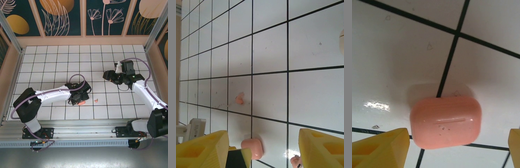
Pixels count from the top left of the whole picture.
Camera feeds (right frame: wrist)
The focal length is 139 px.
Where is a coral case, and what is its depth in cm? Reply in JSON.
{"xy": [445, 121], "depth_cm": 10.8}
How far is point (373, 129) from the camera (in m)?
0.12
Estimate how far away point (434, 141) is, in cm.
11.2
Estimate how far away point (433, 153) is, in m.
0.14
